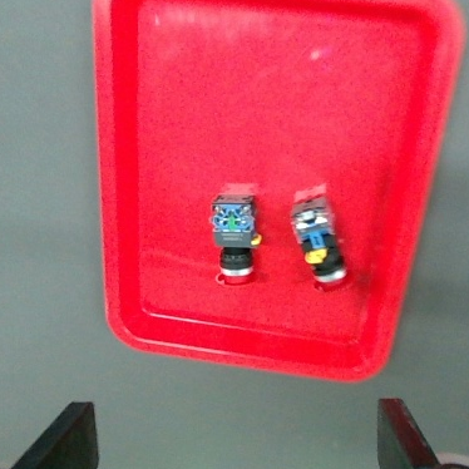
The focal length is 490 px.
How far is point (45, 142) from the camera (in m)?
0.427
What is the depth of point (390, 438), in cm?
13.4
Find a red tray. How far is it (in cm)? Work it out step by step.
Position in the image: (281, 80)
Opposite edges: (99, 151), (430, 187)
Apparent span = sqrt((430 - 99)^2 + (187 - 151)^2) = 333 px
True span: about 27.0 cm
Depth = focal length * true span / apparent span = 490 * 27.0 / 333 = 39.7 cm
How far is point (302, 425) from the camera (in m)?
0.521
